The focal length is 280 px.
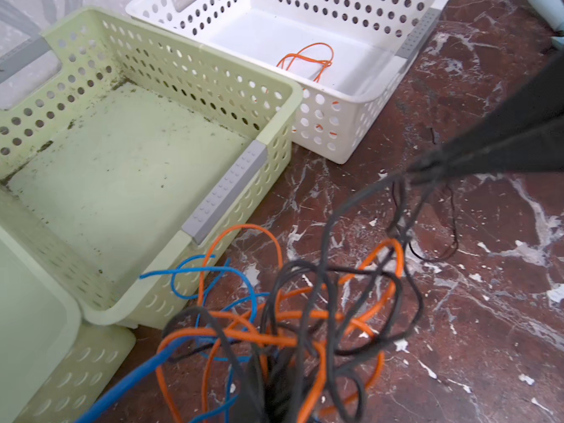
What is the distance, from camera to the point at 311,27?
1.334 ft

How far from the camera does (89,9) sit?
0.310 m

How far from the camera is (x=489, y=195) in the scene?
0.265 meters

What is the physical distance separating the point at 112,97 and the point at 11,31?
0.138 metres

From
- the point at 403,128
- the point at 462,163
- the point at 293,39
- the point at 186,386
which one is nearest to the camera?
the point at 462,163

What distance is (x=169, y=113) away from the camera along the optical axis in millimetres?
339

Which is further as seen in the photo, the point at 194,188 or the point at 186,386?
the point at 194,188

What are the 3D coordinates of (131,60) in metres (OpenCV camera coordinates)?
(-0.185, -0.173, 0.338)

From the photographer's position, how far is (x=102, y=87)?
1.167ft

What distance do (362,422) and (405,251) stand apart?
4.89 inches

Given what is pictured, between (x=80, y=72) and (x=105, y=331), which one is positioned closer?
(x=105, y=331)

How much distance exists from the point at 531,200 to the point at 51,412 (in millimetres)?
392

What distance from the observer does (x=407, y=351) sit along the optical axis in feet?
0.680

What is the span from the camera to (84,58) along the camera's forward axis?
0.327 metres

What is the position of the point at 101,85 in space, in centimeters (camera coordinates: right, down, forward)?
(-23.3, -15.2, 35.5)

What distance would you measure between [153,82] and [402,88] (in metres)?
0.304

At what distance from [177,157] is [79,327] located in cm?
19.8

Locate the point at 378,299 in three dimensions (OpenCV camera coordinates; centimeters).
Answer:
(7.6, 6.5, 22.4)

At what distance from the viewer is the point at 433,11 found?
0.264 metres

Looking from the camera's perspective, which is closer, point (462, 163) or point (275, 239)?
point (462, 163)

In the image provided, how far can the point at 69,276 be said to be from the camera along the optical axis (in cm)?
17.3

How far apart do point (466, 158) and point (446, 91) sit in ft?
0.877

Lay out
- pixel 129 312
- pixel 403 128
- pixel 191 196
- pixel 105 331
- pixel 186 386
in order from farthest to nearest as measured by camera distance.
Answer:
pixel 403 128 > pixel 191 196 > pixel 186 386 > pixel 105 331 > pixel 129 312
